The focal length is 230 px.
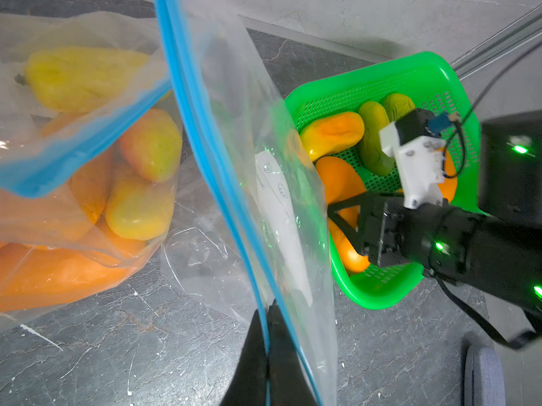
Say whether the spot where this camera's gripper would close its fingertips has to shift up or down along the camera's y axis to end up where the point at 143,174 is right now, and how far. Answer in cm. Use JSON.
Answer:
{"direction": "up", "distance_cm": 6.9}

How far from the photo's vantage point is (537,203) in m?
0.136

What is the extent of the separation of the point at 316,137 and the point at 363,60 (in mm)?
273

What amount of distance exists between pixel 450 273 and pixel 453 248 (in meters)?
0.023

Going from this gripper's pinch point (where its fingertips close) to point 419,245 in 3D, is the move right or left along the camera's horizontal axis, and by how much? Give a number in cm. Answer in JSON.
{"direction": "right", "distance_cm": 13.7}

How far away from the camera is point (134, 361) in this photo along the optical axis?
255 mm

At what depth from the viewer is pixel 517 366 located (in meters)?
0.499

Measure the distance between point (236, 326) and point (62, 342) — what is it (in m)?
0.180

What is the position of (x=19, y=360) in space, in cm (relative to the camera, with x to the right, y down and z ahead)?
(-24.3, 14.3, 22.2)

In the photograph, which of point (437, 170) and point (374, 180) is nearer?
point (437, 170)

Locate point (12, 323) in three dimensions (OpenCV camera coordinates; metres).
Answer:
(-0.253, 0.111, 0.223)

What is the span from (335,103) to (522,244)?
24.5cm

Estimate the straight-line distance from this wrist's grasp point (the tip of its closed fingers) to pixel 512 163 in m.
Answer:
0.170

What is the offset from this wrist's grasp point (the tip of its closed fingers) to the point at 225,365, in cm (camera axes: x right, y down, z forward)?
(-5.5, 14.0, 19.0)

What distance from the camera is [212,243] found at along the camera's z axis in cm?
29.9

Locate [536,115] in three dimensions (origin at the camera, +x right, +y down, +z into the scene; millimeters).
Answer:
(153, -47, 131)

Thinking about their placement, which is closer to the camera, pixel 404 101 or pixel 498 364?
pixel 404 101

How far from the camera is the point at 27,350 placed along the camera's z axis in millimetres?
225

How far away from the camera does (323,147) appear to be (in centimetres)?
32.0

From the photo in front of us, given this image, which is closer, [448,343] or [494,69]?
[448,343]

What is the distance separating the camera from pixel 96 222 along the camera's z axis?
18.1 cm

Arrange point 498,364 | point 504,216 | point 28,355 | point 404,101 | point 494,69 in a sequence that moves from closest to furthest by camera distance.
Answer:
point 504,216 < point 28,355 < point 404,101 < point 498,364 < point 494,69

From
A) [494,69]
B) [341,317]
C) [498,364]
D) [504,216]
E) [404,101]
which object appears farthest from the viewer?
[494,69]

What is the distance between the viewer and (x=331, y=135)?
32.2 centimetres

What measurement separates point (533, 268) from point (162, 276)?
32.5 centimetres

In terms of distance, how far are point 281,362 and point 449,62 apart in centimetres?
74.1

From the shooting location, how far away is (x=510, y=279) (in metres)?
0.158
